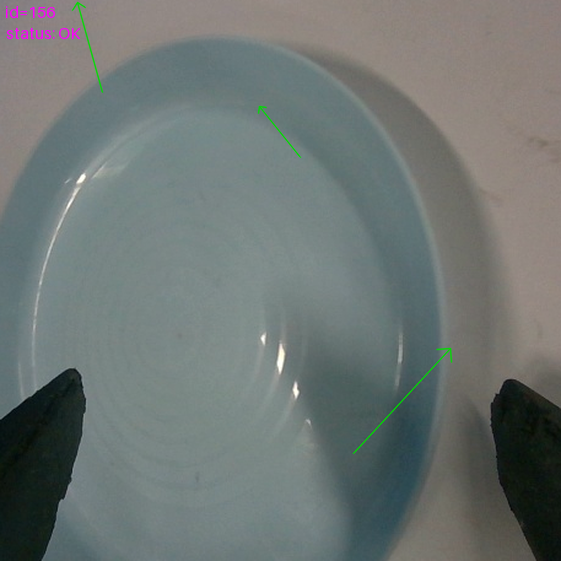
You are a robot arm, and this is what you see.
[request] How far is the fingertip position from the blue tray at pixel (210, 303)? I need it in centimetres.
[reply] 6.6
